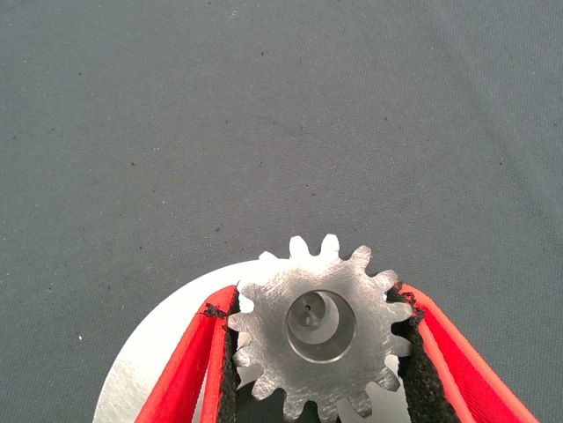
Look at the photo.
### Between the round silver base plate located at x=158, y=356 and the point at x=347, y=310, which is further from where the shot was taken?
round silver base plate located at x=158, y=356

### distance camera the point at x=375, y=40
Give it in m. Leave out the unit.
0.153

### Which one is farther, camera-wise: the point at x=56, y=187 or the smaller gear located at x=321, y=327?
point at x=56, y=187

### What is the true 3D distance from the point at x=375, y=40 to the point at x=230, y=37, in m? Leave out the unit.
0.066

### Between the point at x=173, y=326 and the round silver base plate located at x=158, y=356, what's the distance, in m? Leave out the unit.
0.012

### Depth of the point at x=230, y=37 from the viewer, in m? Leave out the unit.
0.153

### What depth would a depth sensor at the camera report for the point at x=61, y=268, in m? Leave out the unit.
0.136

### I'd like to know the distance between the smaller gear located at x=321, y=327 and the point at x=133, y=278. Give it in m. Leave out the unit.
0.090

